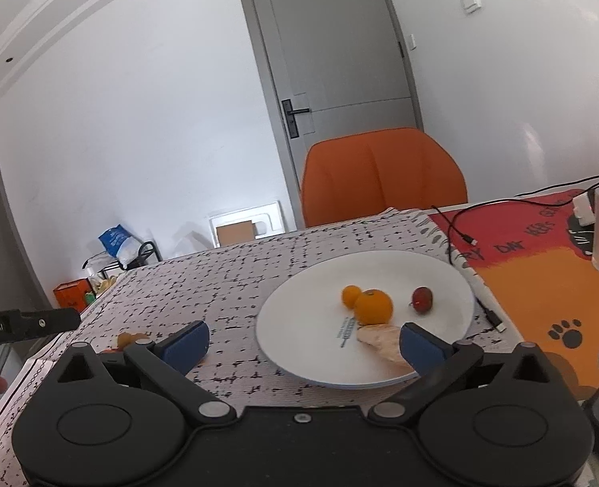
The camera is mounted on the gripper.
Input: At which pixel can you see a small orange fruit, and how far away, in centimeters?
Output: (350, 295), 30.8 cm
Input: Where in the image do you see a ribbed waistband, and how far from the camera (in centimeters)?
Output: This photo doesn't show any ribbed waistband.
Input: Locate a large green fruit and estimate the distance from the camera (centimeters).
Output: I can't spot any large green fruit.
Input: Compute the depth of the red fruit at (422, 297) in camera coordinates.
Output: Approximately 26.9 cm.
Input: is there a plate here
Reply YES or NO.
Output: YES.
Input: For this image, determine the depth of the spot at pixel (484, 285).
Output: Approximately 27.8 cm.
